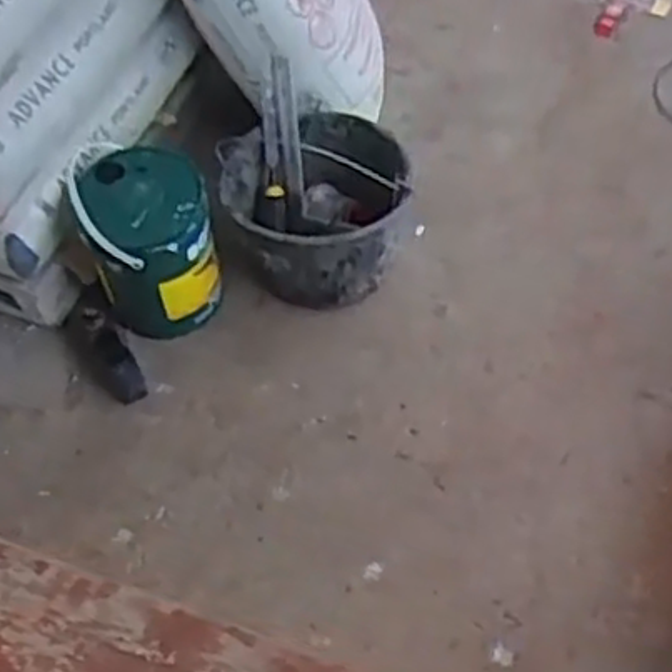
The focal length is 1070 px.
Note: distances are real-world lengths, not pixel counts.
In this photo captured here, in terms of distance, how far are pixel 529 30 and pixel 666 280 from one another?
594 mm

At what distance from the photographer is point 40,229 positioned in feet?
4.729

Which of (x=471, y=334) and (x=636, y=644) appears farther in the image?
(x=471, y=334)

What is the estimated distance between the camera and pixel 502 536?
138.7 cm

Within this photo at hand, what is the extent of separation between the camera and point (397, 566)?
4.490 feet

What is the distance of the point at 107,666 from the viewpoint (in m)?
0.734

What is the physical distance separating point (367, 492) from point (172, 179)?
49.4 cm

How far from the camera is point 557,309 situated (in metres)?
1.570

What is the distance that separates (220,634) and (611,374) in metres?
0.899

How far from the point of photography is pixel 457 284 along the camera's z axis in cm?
161.2

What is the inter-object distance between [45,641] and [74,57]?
0.901 metres

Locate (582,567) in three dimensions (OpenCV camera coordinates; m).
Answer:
(0.321, 0.301, 1.356)

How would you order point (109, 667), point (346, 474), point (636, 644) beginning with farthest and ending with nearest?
point (346, 474) → point (636, 644) → point (109, 667)

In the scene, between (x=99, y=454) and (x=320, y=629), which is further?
(x=99, y=454)

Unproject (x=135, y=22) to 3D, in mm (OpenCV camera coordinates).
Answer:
(-277, -434, 1544)

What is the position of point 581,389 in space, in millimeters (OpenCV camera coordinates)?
(345, 76, 1483)

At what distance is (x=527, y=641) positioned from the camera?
1.330m

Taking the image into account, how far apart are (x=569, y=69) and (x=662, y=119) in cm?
19.5

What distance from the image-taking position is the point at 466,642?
131.7 cm

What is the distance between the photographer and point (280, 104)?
5.126 ft

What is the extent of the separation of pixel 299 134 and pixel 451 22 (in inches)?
19.86

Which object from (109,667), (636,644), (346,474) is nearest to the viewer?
(109,667)

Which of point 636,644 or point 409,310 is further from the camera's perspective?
point 409,310
